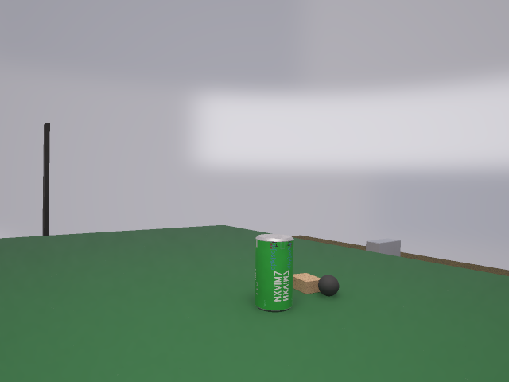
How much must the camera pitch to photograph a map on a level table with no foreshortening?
approximately 89°
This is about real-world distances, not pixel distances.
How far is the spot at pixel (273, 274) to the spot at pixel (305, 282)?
approximately 13.3cm
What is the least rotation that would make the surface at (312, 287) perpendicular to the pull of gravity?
approximately 90°
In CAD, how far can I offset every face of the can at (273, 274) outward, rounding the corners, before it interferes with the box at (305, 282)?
approximately 6.4cm
